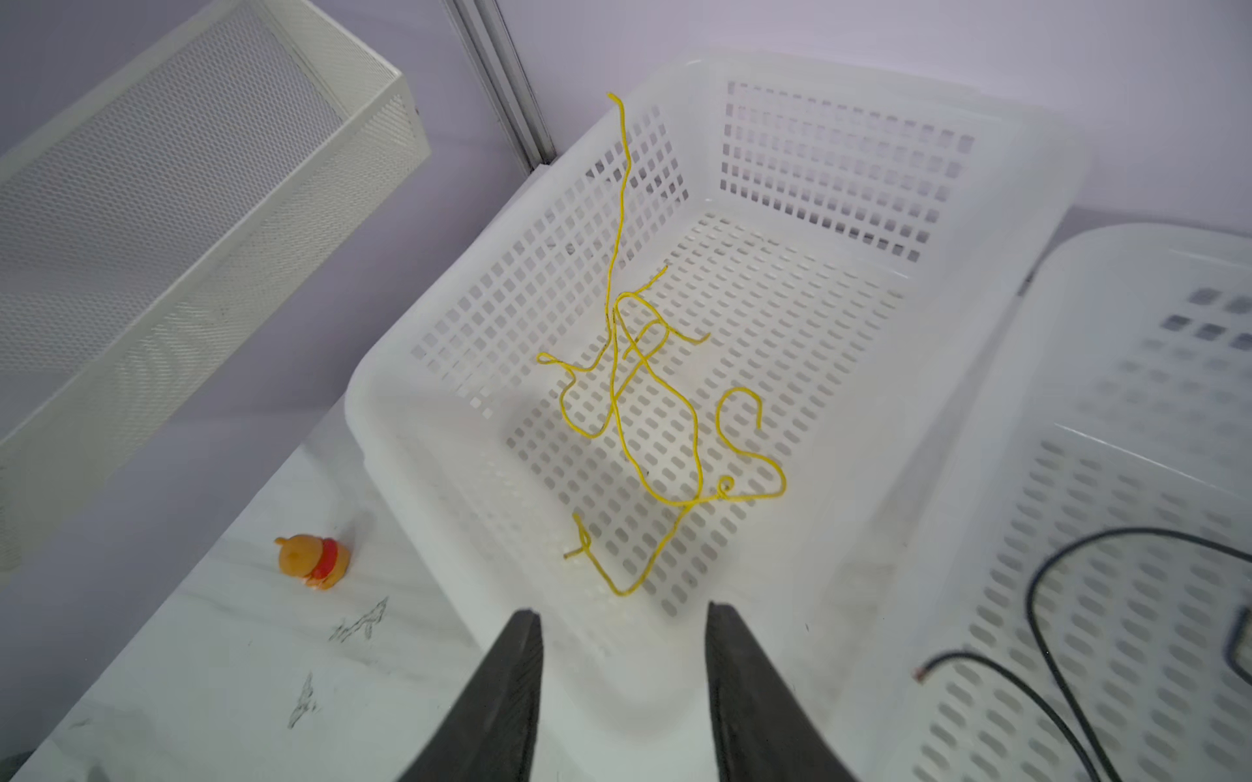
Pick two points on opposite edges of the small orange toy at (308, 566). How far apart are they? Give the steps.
Physical size ≈ 3.5 cm
Edge pixels: (306, 584), (314, 536)
Size in the image = √((314 − 306)² + (584 − 536)²) = 49 px
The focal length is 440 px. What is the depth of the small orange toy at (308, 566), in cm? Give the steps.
Distance = focal length × physical size ÷ size in the image = 440 × 3.5 ÷ 49 = 31.4 cm
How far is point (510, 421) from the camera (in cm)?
33.8
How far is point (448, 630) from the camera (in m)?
0.288
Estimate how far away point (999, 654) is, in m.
0.206
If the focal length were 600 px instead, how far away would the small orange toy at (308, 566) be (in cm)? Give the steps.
Distance = focal length × physical size ÷ size in the image = 600 × 3.5 ÷ 49 = 42.9 cm
